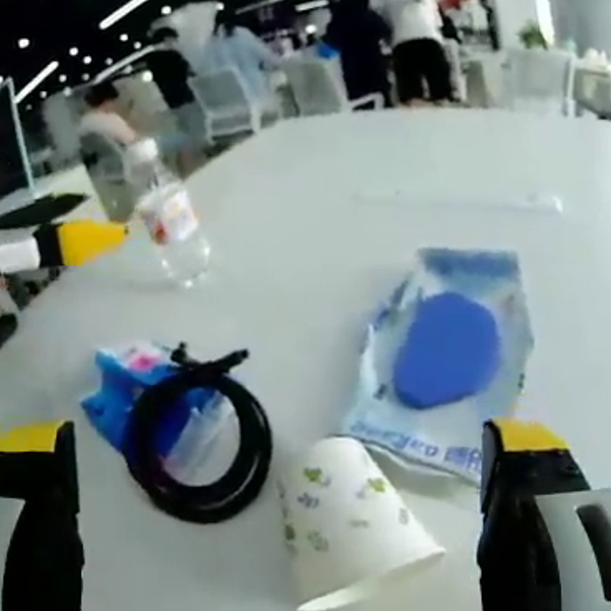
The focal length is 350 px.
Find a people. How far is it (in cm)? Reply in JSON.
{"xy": [359, 30], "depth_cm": 206.6}
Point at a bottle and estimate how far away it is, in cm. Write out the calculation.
Location: (163, 205)
Edges: (144, 223), (189, 201)
Size in the image = √((189 - 144)² + (223 - 201)²) = 50 px
Physical size ≈ 5.4 cm
Depth = focal length × physical size / size in the image = 350 × 5.4 / 50 = 37.8 cm
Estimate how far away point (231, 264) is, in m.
0.43
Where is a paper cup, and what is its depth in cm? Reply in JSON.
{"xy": [356, 540], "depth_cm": 10.8}
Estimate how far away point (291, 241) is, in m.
0.43
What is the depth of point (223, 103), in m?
2.31
